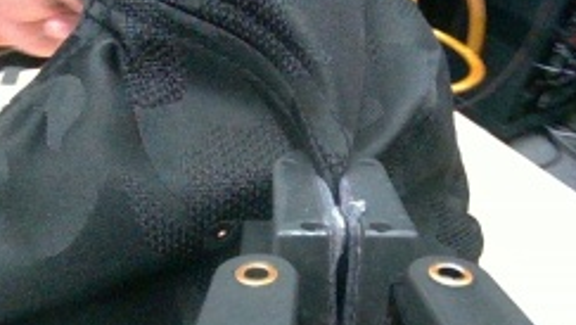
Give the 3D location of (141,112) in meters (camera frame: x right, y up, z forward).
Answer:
(-0.035, 0.012, 0.122)

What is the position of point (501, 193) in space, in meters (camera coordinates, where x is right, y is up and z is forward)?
(0.236, -0.035, 0.577)

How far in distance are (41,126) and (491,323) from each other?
111 mm

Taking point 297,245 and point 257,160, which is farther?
point 257,160

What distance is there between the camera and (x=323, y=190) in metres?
0.097

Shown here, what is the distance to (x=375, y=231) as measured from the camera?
0.272ft

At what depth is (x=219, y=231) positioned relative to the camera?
0.369 ft

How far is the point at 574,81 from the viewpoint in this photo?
1968mm

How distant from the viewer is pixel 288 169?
108 millimetres

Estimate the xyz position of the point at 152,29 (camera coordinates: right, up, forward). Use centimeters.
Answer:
(-3.3, 3.2, 12.4)

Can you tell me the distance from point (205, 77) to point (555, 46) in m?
2.003

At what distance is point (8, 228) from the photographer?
112mm

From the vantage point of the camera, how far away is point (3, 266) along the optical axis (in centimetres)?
10.2

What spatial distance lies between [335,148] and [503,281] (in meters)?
0.408

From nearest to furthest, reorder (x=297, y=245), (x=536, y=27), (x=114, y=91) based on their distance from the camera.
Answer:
(x=297, y=245)
(x=114, y=91)
(x=536, y=27)

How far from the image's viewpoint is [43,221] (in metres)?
0.108

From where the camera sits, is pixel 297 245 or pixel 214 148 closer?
pixel 297 245

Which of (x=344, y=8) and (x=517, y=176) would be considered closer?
(x=344, y=8)

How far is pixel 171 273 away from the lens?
11.4 cm

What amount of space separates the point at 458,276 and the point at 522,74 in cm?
174.9

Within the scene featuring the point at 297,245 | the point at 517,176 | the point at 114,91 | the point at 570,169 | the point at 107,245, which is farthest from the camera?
the point at 570,169

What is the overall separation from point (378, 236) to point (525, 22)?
170.8 cm

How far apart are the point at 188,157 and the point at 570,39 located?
2.172 meters
